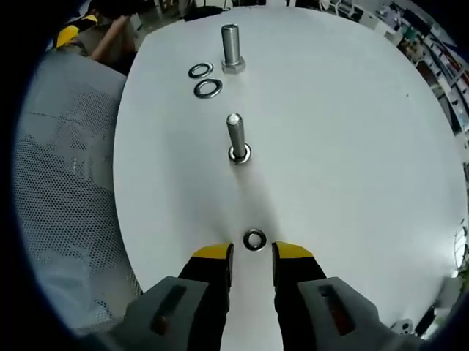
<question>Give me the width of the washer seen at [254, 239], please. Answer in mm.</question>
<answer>Maybe 21 millimeters.</answer>
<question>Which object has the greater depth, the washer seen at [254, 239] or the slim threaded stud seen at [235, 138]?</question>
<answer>The more distant is the washer.</answer>
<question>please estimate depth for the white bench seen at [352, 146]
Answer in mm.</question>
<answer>It's 147 millimeters away.</answer>
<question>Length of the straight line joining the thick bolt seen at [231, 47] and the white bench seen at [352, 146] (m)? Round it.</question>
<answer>roughly 0.18 meters</answer>
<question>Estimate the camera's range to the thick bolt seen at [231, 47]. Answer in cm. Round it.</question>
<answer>Estimated at 14 centimeters.</answer>
